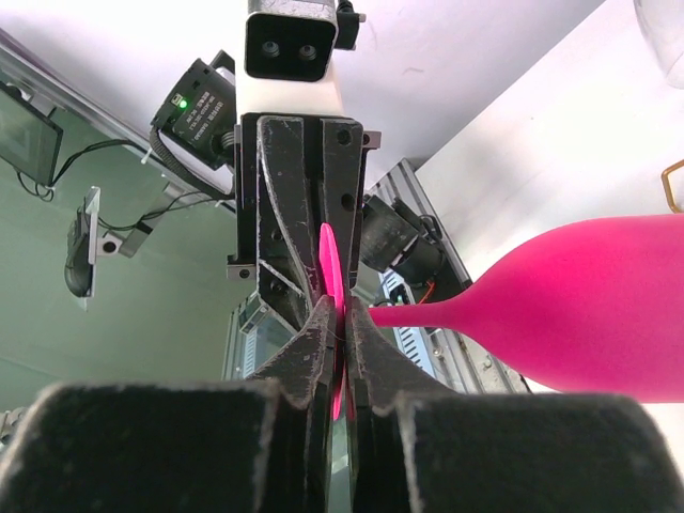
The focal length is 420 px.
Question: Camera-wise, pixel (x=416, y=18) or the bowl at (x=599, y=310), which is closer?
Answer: the bowl at (x=599, y=310)

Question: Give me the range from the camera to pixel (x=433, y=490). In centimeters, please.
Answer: 2.9 cm

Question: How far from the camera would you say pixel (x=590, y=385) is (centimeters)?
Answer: 15.5 cm

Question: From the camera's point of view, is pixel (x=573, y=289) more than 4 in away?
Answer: yes

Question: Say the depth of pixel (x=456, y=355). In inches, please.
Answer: 19.3 in

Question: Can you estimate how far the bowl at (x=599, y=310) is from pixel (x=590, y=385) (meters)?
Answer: 0.030 m

